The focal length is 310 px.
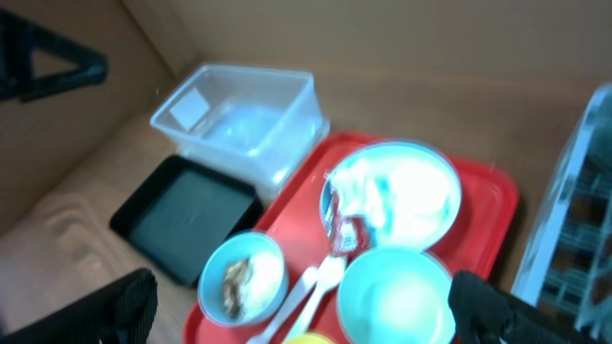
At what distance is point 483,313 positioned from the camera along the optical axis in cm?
7.8

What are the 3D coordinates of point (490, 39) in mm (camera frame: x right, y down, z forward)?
(299, -211, 491)

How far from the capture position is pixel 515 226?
364 millimetres

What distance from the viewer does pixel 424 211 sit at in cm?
40.5

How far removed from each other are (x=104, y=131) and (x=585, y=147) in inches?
39.86

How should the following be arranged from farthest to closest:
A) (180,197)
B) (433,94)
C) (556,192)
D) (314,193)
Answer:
(180,197)
(433,94)
(314,193)
(556,192)

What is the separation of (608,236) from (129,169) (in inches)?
32.98

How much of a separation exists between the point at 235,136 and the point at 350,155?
27.0 cm

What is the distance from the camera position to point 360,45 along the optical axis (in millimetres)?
639

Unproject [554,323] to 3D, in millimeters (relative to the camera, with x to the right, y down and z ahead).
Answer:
(51, 31, 62)

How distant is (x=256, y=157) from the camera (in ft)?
1.504

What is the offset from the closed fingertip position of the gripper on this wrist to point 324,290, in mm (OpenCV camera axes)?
(27, 112, 288)

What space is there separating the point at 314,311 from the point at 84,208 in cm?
60.7

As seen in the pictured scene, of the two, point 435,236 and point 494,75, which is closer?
point 435,236

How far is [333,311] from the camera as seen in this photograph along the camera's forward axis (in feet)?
1.224

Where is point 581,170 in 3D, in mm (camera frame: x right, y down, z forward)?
(328, -1, 361)

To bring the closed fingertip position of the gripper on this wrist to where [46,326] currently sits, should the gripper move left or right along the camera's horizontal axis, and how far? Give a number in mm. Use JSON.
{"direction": "left", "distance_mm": 49}

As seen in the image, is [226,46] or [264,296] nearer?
[264,296]

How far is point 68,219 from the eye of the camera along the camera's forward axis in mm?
694

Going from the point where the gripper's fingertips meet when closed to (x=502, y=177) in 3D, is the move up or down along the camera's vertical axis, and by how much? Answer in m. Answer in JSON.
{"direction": "up", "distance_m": 0.027}

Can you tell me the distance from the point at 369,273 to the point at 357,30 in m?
0.475

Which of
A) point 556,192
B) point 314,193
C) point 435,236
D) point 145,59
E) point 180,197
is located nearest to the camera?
point 556,192

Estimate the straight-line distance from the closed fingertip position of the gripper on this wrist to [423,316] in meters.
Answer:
0.300

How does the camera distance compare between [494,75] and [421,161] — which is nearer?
[421,161]

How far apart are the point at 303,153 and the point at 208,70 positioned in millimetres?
309

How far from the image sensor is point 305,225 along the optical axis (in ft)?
1.518

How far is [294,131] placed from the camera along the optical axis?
0.514m
